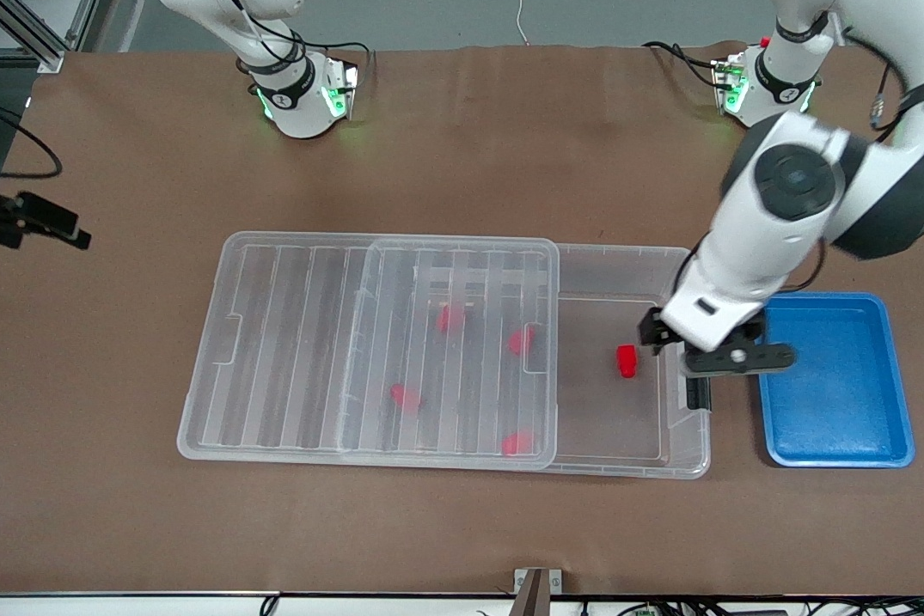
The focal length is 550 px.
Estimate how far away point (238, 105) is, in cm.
134.1
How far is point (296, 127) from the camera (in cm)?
127.4
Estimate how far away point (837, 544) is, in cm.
98.1
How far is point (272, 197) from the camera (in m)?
1.251
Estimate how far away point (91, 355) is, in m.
1.124
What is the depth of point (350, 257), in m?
0.978
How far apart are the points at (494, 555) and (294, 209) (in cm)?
84.8
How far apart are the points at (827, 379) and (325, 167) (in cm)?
116.8
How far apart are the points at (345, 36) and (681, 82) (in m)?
1.783
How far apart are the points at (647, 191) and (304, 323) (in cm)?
76.5
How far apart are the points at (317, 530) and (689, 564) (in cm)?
66.7
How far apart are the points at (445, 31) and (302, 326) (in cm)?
199.5
